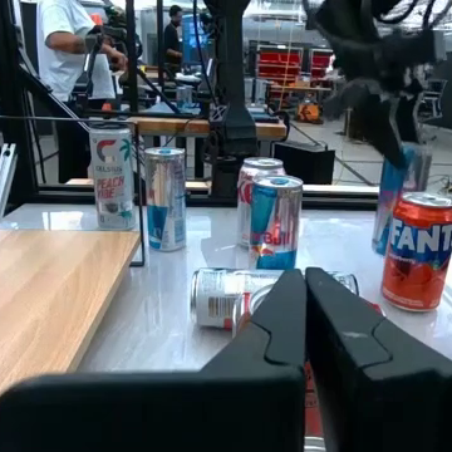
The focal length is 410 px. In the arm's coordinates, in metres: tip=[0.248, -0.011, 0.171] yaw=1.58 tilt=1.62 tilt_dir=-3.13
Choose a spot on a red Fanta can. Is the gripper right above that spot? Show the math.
Red Fanta can: pixel (426, 211)
Spot straight below the gripper: below the picture
Gap right in the picture ≈ 0.157 m
Gap up in the picture ≈ 0.299 m
Picture right, in the arm's axes = (cos(yaw), sin(yaw)) = (cos(1.58), sin(1.58)) = (-0.009, 1.000)
Picture up, in the arm's axes = (-sin(yaw), cos(yaw)) = (-1.000, -0.009)
Move = gap right × picture right + gap up × picture up = 0.157 × (-0.009, 1.000) + 0.299 × (-1.000, -0.009) = (-0.300, 0.154) m
Goal = tip + move = (0.248, -0.011) + (-0.300, 0.154) = (-0.052, 0.143) m
Distance to move = √((-0.300)² + 0.154²) = 0.337 m
Lined up (within 0.02 m)? 0.337 ≥ 0.02, so no
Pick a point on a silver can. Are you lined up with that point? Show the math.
Silver can: pixel (166, 190)
Spot straight below the gripper: below the picture
Gap right in the picture ≈ -0.131 m
Gap up in the picture ≈ 0.421 m
Picture right, in the arm's axes = (cos(yaw), sin(yaw)) = (cos(1.58), sin(1.58)) = (-0.009, 1.000)
Picture up, in the arm's axes = (-sin(yaw), cos(yaw)) = (-1.000, -0.009)
Move = gap right × picture right + gap up × picture up = -0.131 × (-0.009, 1.000) + 0.421 × (-1.000, -0.009) = (-0.420, -0.135) m
Goal = tip + move = (0.248, -0.011) + (-0.420, -0.135) = (-0.172, -0.146) m
Distance to move = √((-0.420)² + (-0.135)²) = 0.441 m
Lined up (within 0.02 m)? 0.441 ≥ 0.02, so no
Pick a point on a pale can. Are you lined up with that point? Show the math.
Pale can: pixel (109, 146)
Spot straight below the gripper: below the picture
Gap right in the picture ≈ -0.177 m
Gap up in the picture ≈ 0.350 m
Picture right, in the arm's axes = (cos(yaw), sin(yaw)) = (cos(1.58), sin(1.58)) = (-0.009, 1.000)
Picture up, in the arm's axes = (-sin(yaw), cos(yaw)) = (-1.000, -0.009)
Move = gap right × picture right + gap up × picture up = -0.177 × (-0.009, 1.000) + 0.350 × (-1.000, -0.009) = (-0.348, -0.180) m
Goal = tip + move = (0.248, -0.011) + (-0.348, -0.180) = (-0.100, -0.191) m
Distance to move = √((-0.348)² + (-0.180)²) = 0.392 m
Lined up (within 0.02 m)? 0.392 ≥ 0.02, so no
